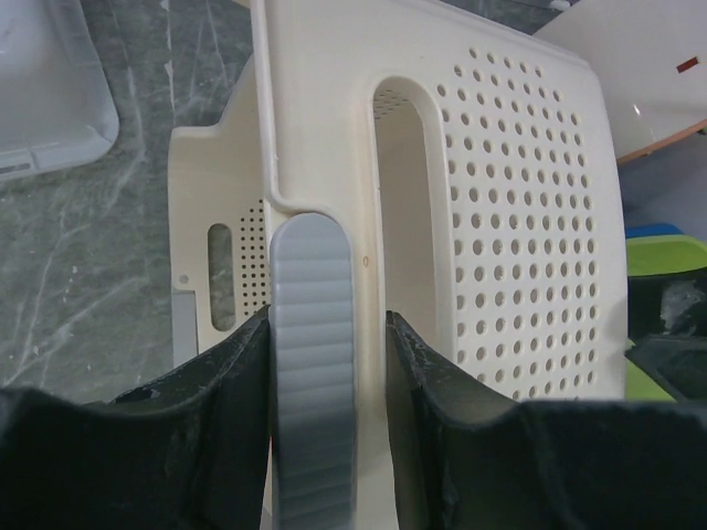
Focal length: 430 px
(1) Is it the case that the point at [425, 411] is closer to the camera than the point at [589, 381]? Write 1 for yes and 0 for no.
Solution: 1
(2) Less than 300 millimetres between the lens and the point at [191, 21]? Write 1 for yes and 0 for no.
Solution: 0
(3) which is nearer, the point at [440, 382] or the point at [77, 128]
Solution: The point at [440, 382]
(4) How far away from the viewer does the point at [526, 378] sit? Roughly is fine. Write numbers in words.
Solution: One hundred seventy-six millimetres
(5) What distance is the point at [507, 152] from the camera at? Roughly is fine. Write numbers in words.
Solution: One hundred seventy-eight millimetres
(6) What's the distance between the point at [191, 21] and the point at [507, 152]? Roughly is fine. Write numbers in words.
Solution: Four hundred fifty-three millimetres
